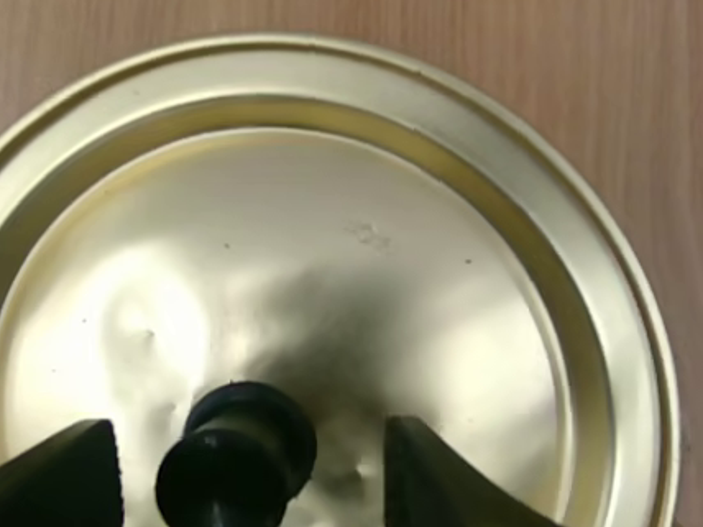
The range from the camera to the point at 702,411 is 20.1 cm.
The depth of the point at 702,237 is 19.8 cm.
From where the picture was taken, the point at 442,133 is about 13.6 cm away.
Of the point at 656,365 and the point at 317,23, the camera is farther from the point at 317,23.
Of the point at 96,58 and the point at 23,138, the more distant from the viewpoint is the point at 96,58.
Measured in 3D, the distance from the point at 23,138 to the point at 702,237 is 18.9 cm.
